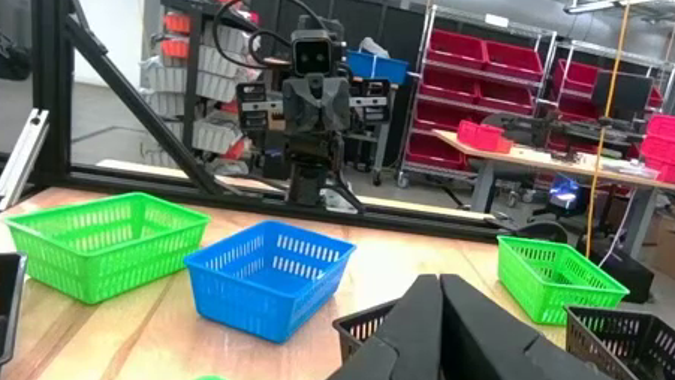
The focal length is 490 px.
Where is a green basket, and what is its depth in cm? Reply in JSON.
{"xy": [535, 276], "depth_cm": 54.9}
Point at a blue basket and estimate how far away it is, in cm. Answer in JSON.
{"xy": [253, 304], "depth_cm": 40.8}
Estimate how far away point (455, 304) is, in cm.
8.8
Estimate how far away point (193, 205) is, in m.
0.716
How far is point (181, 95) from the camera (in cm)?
262.4
